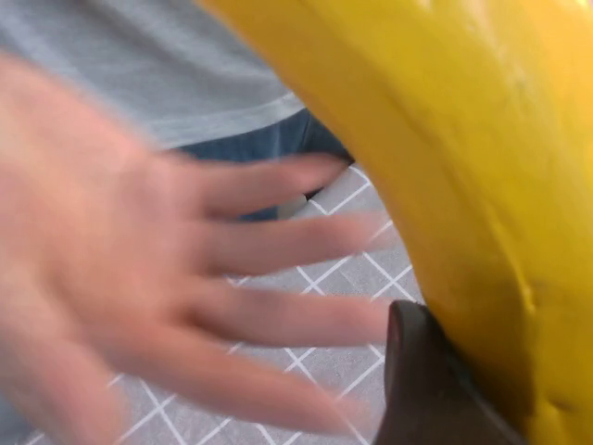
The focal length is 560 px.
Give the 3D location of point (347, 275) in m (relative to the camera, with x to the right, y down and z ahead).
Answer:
(0.051, 0.038, 0.524)

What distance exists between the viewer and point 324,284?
0.524m

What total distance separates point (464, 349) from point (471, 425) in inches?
0.83

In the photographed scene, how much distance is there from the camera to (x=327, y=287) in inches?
20.53

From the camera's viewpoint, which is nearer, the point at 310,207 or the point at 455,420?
the point at 455,420

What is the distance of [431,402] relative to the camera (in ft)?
0.246

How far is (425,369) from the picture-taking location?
0.085 m

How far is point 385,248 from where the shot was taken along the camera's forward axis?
0.531 meters

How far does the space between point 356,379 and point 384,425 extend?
42.4 cm

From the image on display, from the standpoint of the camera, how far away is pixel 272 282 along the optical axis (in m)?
0.532

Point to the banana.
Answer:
(445, 158)

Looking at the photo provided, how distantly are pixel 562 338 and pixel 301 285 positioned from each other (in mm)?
453

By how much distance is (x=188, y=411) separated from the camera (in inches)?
15.61

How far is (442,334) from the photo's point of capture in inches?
3.88

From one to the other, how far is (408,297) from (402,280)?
1.7 centimetres

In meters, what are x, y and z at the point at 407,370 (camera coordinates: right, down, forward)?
(0.017, 0.020, 0.085)
